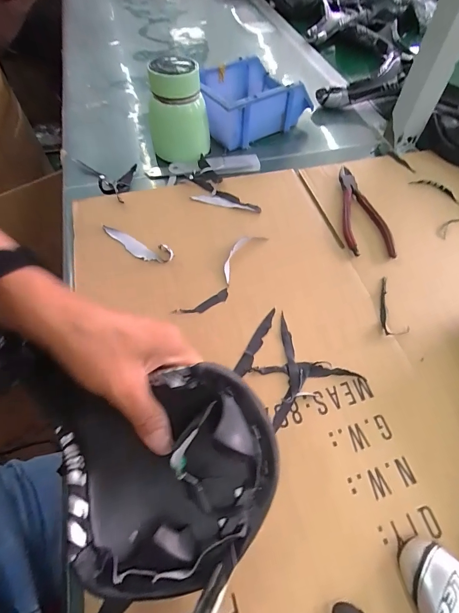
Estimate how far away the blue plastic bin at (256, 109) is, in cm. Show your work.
Endpoints: (207, 119), (307, 92)
True span ≈ 16.5 cm
Apparent span = √((307 − 207)² + (119 − 92)²) = 104 px
Focal length ≈ 340 px
Depth = focal length × true span ÷ apparent span = 340 × 16.5 ÷ 104 = 53.9 cm
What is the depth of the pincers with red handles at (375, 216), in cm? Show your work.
Endpoints: (338, 172), (396, 257)
True span ≈ 13.2 cm
Apparent span = √((396 − 338)² + (257 − 172)²) = 103 px
Depth = focal length × true span ÷ apparent span = 340 × 13.2 ÷ 103 = 43.6 cm
